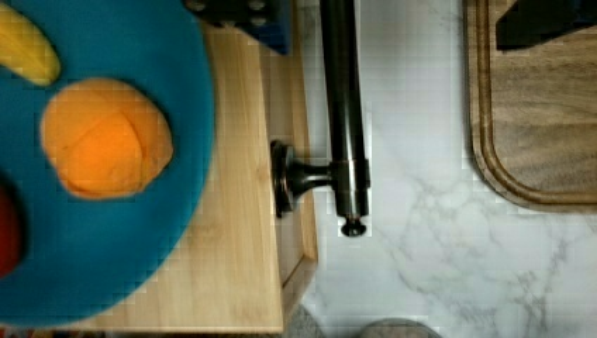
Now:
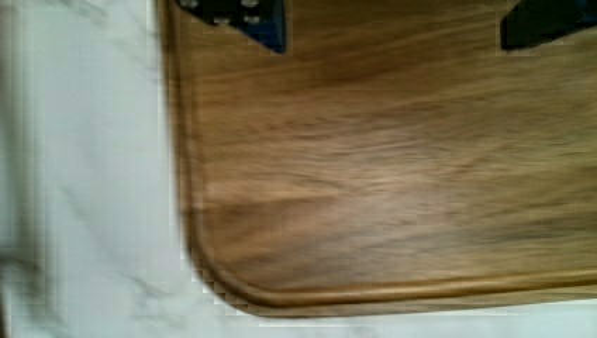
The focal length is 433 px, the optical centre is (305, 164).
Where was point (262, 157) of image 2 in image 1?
[542, 91]
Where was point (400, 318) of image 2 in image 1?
out of view
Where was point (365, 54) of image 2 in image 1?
out of view
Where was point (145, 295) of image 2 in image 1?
[424, 191]
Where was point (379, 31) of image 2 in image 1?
out of view
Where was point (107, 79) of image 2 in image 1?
[411, 29]
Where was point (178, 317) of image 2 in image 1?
[448, 209]
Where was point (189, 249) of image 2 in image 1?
[476, 157]
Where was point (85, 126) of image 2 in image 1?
[389, 64]
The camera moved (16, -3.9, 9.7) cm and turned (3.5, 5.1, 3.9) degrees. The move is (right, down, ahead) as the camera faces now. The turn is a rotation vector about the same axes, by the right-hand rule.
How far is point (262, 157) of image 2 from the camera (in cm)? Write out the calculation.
In image 1: (542, 91)
Lens distortion: small
Corrected for the turn = (542, 91) rotated by (-3.5, -5.1, -3.9) degrees = (488, 107)
Shift in x = 488 - 262 = 226 px
Pixels from centre = 488 - 305 = 183 px
Depth = (focal length · move right - pixels from centre · move ahead) / shift = (433 · 16 - 183 · 9.7) / 226 = (6928 - 1775.1) / 226 = 5152.9 / 226 = 22.8 cm
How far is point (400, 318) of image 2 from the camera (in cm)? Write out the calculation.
In image 1: out of view, so can't triangulate
Depth ≈ 24.0 cm
